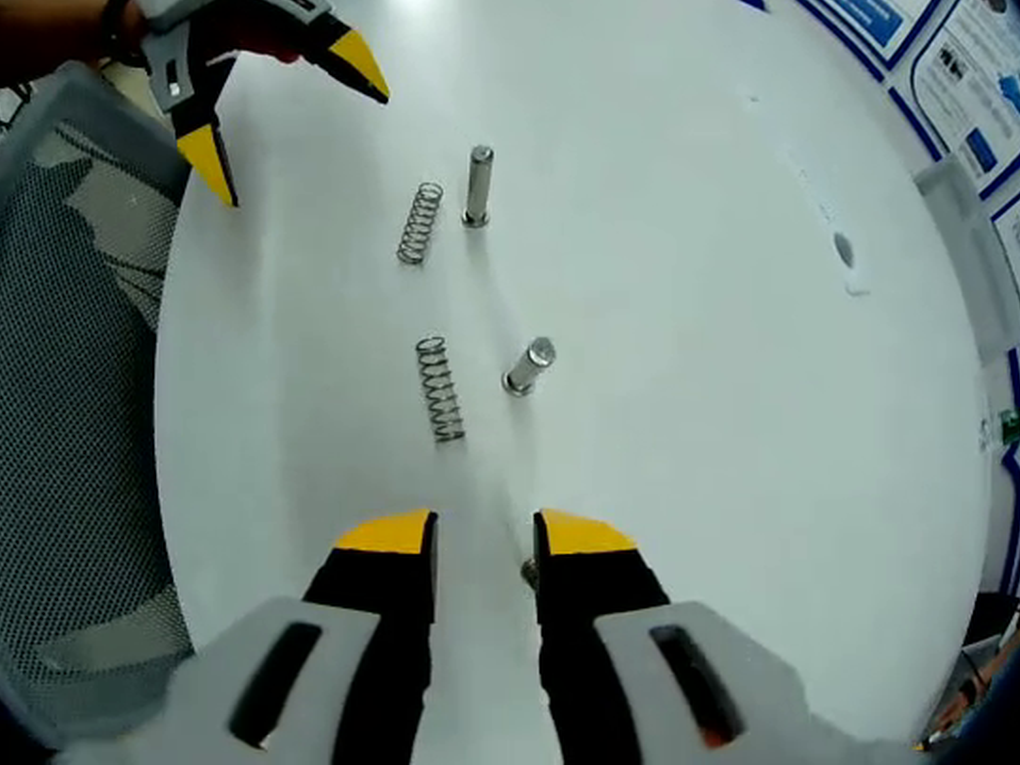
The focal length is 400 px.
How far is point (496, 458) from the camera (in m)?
0.192
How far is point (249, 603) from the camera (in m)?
0.149
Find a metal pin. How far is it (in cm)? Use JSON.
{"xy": [481, 157], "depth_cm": 18.3}
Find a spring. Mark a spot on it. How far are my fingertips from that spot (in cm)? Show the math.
Where the fingertips would meet: at (497, 508), depth ≈ 12.5 cm
Spring: at (430, 349), depth ≈ 20.7 cm
Ahead = object depth - fingertip depth = 20.7 - 12.5 = 8.2 cm
Right of the fingertips ≈ -3.3 cm
Down from the fingertips ≈ -5.0 cm
Distance = √(ahead² + right² + down²) = √(8.2² + (-3.3)² + (-5.0)²) = 10.2 cm
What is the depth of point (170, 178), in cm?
23.4
